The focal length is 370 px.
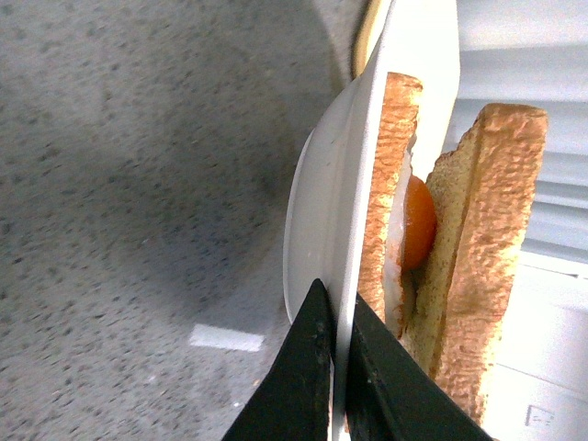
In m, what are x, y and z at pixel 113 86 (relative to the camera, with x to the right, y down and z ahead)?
(-0.057, -0.044, 0.116)

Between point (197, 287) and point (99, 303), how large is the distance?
0.04 meters

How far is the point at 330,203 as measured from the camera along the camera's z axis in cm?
9.5

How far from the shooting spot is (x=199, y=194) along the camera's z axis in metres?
0.15

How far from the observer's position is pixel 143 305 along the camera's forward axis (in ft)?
0.45

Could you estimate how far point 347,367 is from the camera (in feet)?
0.27

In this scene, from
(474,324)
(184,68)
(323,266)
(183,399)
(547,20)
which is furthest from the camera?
(547,20)

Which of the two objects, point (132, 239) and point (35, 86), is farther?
point (132, 239)

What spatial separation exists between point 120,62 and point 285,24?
9.6 cm

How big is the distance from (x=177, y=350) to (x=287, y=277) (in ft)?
0.20

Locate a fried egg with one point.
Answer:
[419, 220]

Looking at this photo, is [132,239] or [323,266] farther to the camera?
[132,239]

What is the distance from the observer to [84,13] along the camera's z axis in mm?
107

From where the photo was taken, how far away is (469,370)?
0.374 feet

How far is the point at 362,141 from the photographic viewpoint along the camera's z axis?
0.247ft

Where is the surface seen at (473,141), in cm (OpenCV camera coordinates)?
(5.8, -2.8, 11.8)

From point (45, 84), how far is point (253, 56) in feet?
0.30

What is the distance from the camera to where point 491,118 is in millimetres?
113
